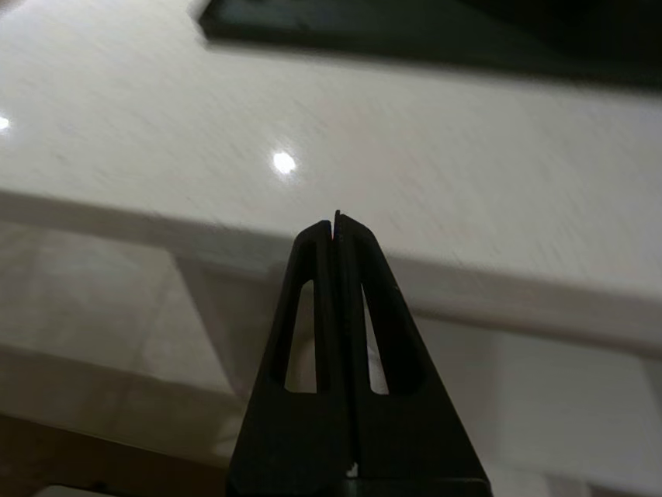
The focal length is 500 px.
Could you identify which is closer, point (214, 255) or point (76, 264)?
point (214, 255)

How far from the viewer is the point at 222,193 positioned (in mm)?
294

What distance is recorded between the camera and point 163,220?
0.29m

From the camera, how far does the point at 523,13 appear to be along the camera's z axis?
36.5 centimetres

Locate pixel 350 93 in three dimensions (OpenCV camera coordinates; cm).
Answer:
(1.2, -10.3, 33.6)

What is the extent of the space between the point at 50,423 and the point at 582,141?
1210 millimetres

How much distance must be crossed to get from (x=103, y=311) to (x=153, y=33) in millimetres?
1019

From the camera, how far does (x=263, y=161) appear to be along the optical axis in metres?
0.31

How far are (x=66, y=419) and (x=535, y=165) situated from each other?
1.17m

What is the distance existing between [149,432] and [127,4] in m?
0.96

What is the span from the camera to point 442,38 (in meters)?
0.35

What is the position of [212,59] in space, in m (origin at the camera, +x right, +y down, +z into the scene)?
(-0.086, -0.135, 0.355)

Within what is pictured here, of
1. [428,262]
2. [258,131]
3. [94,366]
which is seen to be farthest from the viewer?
[94,366]

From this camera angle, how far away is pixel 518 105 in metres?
0.33

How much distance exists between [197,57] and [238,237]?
0.15 meters

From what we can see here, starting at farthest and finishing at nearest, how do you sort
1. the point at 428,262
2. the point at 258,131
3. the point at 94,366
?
1. the point at 94,366
2. the point at 258,131
3. the point at 428,262

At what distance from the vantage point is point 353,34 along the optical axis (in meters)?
0.36

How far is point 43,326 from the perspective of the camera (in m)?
1.21

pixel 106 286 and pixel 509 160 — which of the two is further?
pixel 106 286

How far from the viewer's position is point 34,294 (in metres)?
1.26

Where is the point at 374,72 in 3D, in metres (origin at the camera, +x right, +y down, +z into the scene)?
(0.028, -0.120, 0.347)

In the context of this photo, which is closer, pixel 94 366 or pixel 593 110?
pixel 593 110

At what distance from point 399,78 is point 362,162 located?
7.7 centimetres
